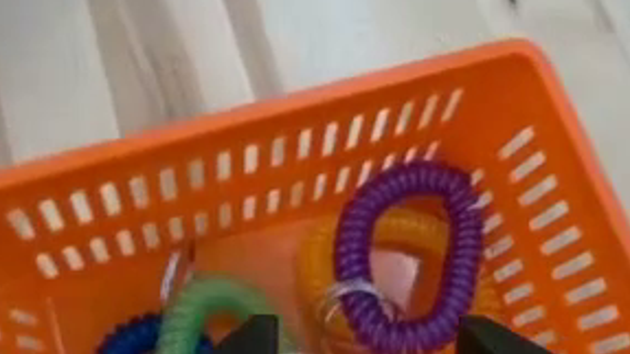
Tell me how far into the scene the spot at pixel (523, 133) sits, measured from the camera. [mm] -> ~187 mm
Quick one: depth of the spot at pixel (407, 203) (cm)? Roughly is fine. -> ~21 cm
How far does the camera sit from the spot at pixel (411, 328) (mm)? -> ~183 mm
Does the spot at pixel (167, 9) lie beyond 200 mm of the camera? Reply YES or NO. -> YES
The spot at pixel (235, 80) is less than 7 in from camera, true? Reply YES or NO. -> NO
